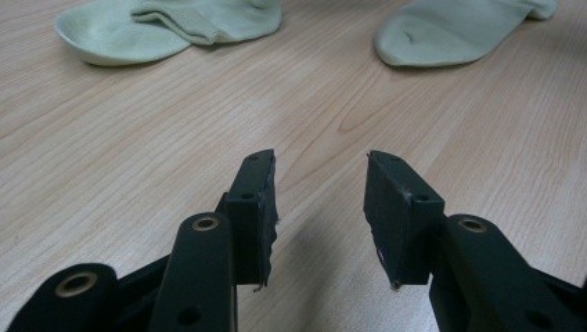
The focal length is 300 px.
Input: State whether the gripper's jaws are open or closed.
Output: Open
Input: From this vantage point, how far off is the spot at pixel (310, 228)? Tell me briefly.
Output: Looks like 127 millimeters.
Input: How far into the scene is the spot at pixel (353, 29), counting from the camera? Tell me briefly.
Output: About 220 millimeters.
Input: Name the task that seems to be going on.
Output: Picking up or sorting socks
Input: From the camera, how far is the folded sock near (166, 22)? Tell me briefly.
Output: The camera is 195 millimeters from the folded sock near (166, 22).
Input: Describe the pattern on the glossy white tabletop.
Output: The tabletop isn't glossy white; it is light brown with a wood grain.
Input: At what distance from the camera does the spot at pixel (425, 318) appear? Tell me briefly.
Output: 109 millimeters or so.
